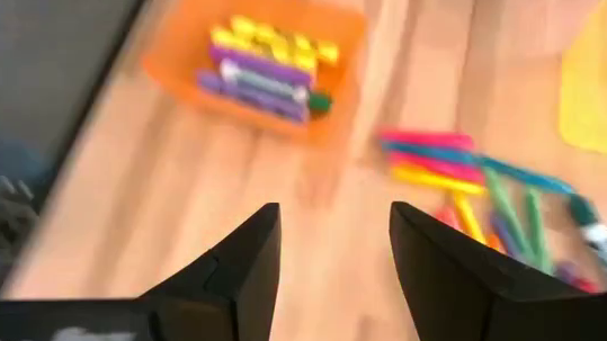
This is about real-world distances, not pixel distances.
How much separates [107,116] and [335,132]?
242 mm

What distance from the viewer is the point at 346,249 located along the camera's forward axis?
330 mm

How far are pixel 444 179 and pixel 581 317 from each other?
1.010 ft

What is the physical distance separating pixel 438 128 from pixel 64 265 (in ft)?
1.239

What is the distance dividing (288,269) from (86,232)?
0.197 meters

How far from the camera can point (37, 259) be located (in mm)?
345

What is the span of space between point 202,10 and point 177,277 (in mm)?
395

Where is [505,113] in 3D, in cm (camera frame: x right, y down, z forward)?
(20.0, -5.7, 35.8)

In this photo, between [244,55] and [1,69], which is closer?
[244,55]

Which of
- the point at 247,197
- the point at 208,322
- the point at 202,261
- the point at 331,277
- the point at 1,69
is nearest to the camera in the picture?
the point at 208,322

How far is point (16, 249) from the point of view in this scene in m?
0.336

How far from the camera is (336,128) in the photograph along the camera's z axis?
366 mm

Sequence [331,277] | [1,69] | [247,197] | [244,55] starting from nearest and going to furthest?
1. [331,277]
2. [247,197]
3. [244,55]
4. [1,69]

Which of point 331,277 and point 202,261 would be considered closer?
point 202,261

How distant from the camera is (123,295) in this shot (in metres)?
0.330

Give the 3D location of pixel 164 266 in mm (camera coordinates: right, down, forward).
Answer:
(-126, 87, 336)

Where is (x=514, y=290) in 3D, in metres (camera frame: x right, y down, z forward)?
(0.035, 0.020, 0.061)

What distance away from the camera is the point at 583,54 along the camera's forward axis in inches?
14.52

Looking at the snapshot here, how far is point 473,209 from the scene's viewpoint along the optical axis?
331mm

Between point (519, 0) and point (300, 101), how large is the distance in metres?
0.277

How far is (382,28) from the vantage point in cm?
39.9

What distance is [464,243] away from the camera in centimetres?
7.9

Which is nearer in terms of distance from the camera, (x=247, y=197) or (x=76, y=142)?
(x=247, y=197)
